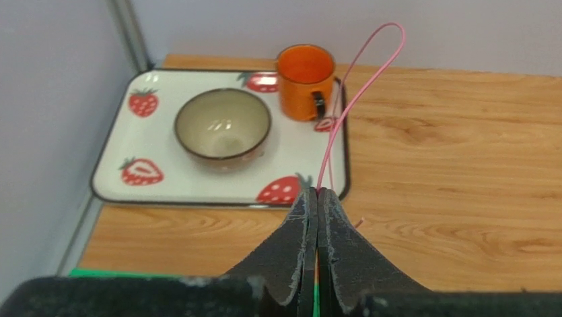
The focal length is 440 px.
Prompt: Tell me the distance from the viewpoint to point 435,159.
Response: 63.2 centimeters

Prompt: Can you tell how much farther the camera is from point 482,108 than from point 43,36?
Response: 13.0 centimeters

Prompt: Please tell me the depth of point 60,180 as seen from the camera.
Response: 61.6 centimeters

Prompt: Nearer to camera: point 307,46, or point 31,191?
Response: point 31,191

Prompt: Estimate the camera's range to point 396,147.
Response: 64.7 centimeters

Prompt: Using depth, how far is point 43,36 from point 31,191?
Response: 19.1 centimeters

